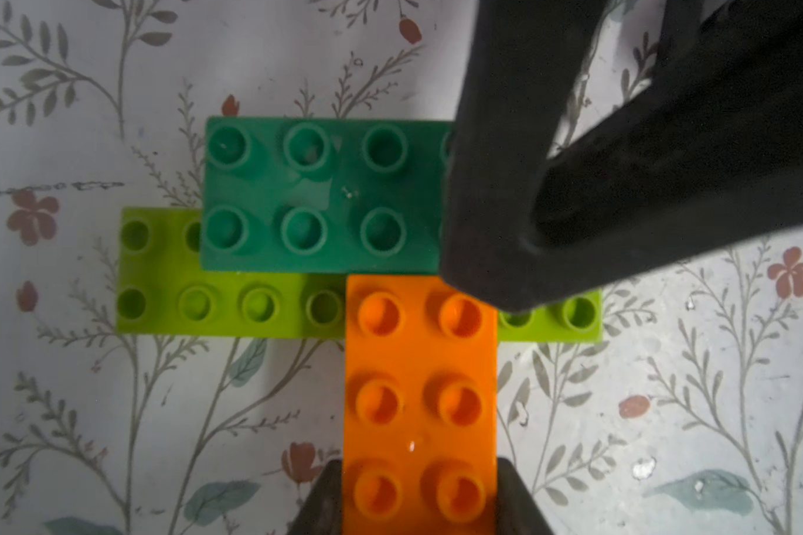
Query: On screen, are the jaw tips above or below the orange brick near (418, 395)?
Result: below
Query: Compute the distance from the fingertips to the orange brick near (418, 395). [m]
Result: around 0.03 metres
